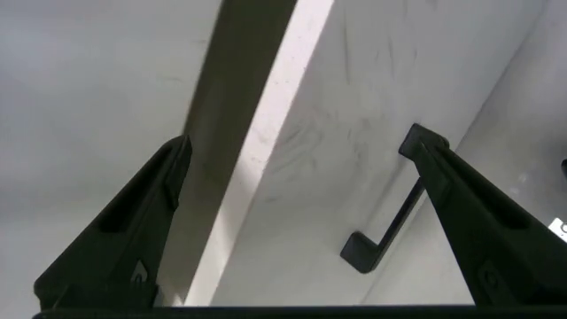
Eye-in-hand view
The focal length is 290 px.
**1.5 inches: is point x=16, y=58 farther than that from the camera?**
yep

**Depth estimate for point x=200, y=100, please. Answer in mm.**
123

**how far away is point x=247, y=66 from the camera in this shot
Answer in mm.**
129

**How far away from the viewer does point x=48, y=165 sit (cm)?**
10.1

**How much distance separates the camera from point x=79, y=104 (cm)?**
9.8

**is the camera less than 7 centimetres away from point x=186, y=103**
nope

